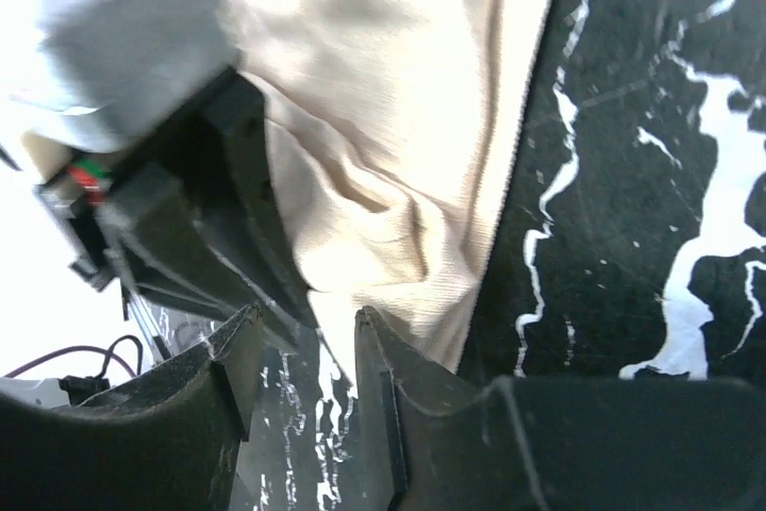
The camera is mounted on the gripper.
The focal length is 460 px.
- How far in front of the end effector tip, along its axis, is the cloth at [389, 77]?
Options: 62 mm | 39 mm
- 62 mm
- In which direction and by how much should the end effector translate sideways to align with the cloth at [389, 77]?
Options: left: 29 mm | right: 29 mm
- right: 29 mm
